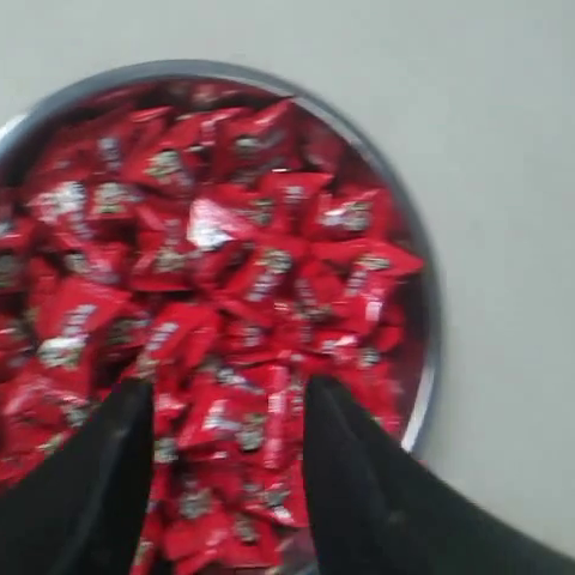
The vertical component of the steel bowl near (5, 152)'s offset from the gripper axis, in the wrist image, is 31 mm up.
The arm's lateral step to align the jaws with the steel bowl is 89 mm left.
